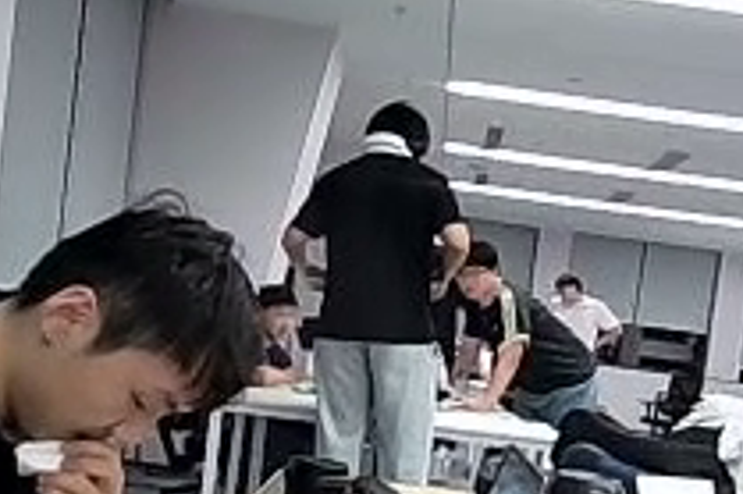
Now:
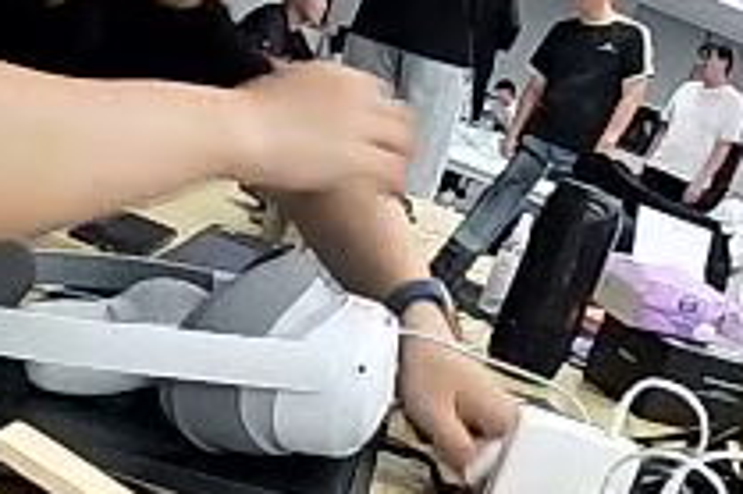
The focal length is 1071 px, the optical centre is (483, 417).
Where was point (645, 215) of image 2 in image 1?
[644, 483]
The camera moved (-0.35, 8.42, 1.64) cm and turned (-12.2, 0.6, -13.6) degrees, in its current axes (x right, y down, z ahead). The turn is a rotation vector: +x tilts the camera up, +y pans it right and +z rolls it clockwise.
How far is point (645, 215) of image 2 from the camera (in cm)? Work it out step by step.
Same point in image 1: (644, 483)
Lens distortion: small
Without the rotation = (644, 483) rotated by (12.2, -0.6, 13.6) degrees = (641, 291)
Parallax in y = 291 - 215 = 76 px
Pixels from centre = 291 - 417 = -126 px
Depth = (focal length × move down - pixels from centre × move ahead) / parallax = (1071 × 8.42 - (-126) × 1.64) / 76 = (9017.82 - (-206.64)) / 76 = 9224.46 / 76 = 121.4 cm
